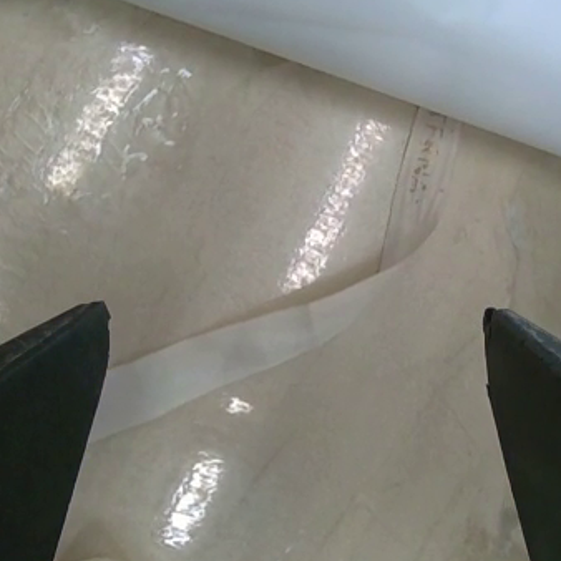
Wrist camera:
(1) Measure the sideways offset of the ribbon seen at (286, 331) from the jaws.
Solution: 10 millimetres left.
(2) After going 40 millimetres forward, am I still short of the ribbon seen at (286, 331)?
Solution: Yes.
